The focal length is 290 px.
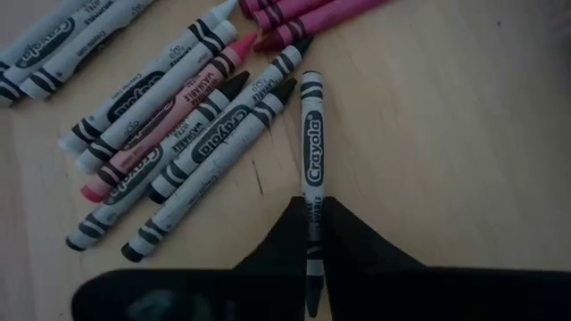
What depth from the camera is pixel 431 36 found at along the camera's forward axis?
0.126 m

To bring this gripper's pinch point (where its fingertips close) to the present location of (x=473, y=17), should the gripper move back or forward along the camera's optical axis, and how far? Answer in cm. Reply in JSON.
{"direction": "forward", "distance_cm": 1.8}

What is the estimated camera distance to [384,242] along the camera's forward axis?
0.070 meters

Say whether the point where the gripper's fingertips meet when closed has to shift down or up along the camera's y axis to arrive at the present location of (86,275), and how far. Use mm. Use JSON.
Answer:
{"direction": "down", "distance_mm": 23}

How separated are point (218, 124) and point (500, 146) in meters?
0.115

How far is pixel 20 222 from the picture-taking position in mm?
109

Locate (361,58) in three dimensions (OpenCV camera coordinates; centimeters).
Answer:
(3.2, -4.5, 12.3)

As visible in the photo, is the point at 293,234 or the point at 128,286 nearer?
the point at 128,286

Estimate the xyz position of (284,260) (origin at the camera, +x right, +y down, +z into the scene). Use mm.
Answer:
(-1, 21, 61)

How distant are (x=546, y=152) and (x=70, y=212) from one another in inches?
7.57

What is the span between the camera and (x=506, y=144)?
0.389 feet

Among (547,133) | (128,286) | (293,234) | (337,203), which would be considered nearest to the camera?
(128,286)

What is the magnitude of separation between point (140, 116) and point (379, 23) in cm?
10.8

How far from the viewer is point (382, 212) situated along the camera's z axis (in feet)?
0.371

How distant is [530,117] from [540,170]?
0.075 ft

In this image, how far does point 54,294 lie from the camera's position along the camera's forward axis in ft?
0.346

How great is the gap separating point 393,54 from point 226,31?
0.071 metres

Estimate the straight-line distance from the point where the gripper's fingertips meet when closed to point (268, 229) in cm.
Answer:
1.9

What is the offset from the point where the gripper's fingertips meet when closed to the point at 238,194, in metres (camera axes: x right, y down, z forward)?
(-0.029, -0.007, 0.003)

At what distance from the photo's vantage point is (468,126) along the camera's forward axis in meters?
0.119

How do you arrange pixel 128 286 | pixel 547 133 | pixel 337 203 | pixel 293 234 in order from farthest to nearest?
pixel 547 133, pixel 337 203, pixel 293 234, pixel 128 286

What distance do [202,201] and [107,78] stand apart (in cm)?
6.6

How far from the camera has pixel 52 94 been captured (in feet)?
0.388

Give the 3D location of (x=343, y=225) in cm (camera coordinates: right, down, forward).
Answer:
(1.6, 1.7, 8.1)

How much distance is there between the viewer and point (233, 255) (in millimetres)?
109

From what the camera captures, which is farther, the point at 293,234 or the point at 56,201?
the point at 56,201
